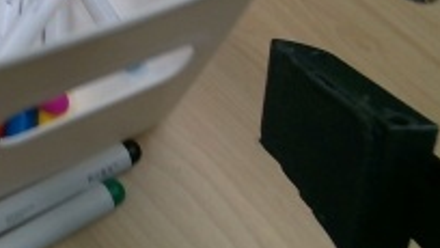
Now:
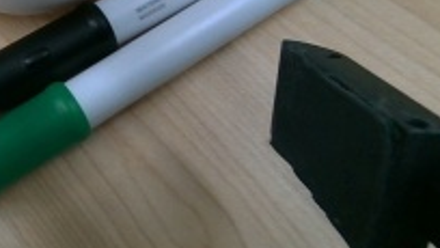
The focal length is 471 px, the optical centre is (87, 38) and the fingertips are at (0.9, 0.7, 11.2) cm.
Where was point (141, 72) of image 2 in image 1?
out of view
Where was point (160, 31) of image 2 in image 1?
[18, 231]
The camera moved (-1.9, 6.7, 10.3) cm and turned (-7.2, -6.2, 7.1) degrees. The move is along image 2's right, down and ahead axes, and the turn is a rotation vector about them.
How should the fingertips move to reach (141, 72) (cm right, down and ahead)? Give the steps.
In image 1: out of view, so can't triangulate
Estimated depth ≈ 12.4 cm
Right of the camera = (x - centre x) × depth / focal length = (141 - 87) × 12.4 / 471 = 1.4 cm
Down from the camera = (y - centre y) × depth / focal length = (72 - 38) × 12.4 / 471 = 0.9 cm
From the fingertips = (right, down, depth) - fingertips = (1.4, 0.9, 12.4) - (0.9, 0.7, 11.2) = (0.5, 0.2, 1.2) cm
Between the fingers? maybe
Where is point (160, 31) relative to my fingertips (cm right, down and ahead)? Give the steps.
In image 1: (18, 231)
Lens distortion: small
Without the rotation = (18, 231) rotated by (7.2, 6.2, -7.1) degrees = (91, 167)
Shift in y = 167 - 31 = 136 px
Pixels from centre = 167 - 38 = 129 px
Depth = (focal length × move down - pixels from centre × move ahead) / shift = (471 × 6.7 - 129 × 10.3) / 136 = (3155.7 - 1328.7) / 136 = 1827 / 136 = 13.4 cm
Right of the camera = (x - centre x) × depth / focal length = (160 - 87) × 13.4 / 471 = 2.1 cm
Down from the camera = (y - centre y) × depth / focal length = (31 - 38) × 13.4 / 471 = -0.2 cm
From the fingertips = (right, down, depth) - fingertips = (2.1, -0.2, 13.4) - (0.9, 0.7, 11.2) = (1.2, -0.9, 2.2) cm
Between the fingers? no
